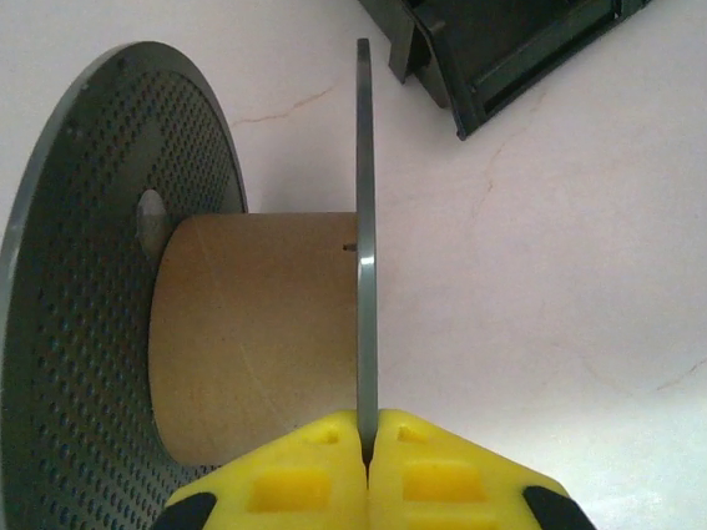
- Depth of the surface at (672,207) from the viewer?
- around 27.8 cm
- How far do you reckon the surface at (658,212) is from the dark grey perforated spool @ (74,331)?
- around 29.7 cm
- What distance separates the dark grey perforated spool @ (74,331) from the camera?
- around 10.5 cm
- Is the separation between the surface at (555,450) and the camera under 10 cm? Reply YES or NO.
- NO
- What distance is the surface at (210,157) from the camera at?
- around 17.5 cm
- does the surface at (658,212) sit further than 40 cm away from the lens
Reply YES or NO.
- NO
